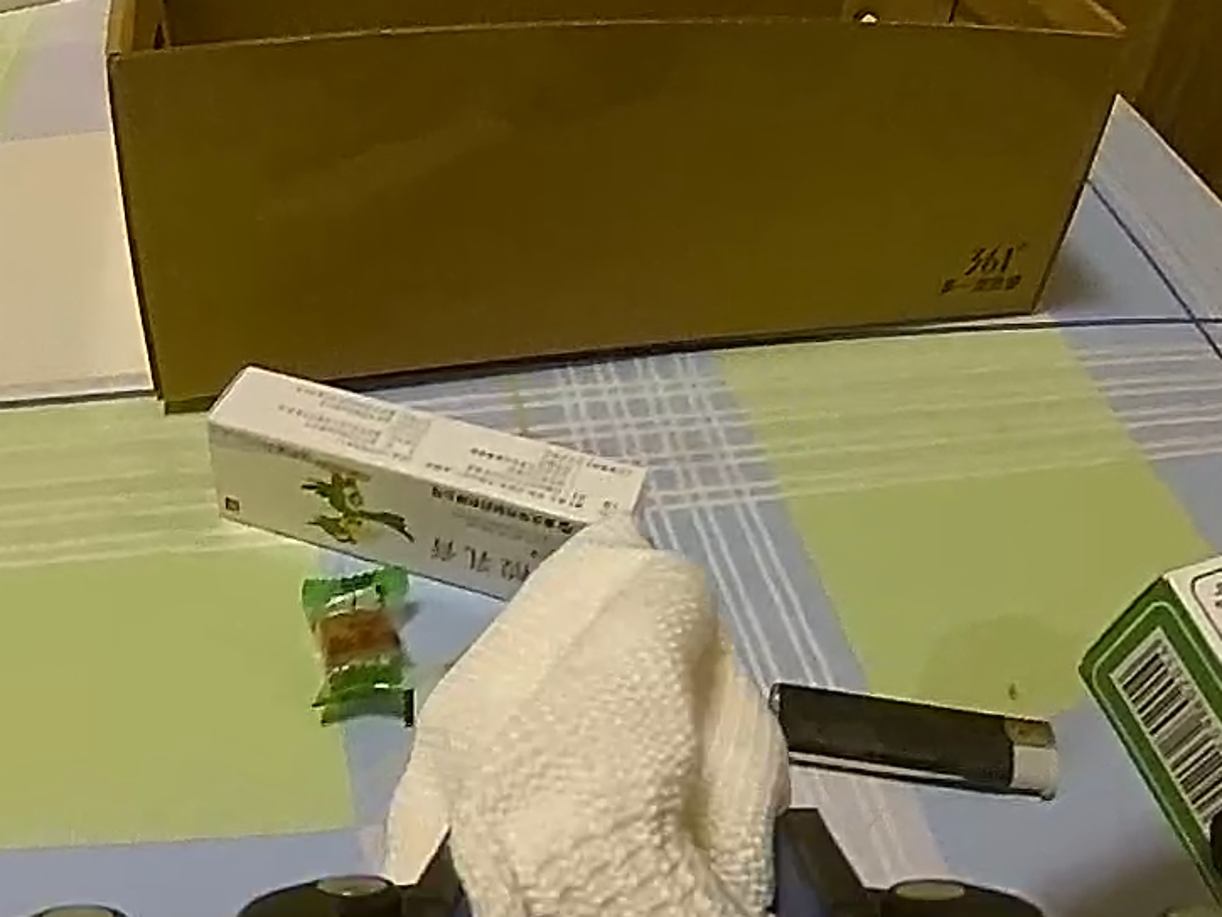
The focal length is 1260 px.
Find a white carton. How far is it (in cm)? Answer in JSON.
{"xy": [412, 469], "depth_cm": 33.7}
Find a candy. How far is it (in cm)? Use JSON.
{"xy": [354, 648], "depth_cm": 32.3}
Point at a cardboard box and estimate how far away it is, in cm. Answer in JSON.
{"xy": [595, 182], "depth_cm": 37.5}
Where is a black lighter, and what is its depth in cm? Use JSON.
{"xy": [909, 737], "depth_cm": 33.1}
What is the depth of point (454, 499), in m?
0.338
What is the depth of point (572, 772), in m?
0.124
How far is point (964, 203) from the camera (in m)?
0.429
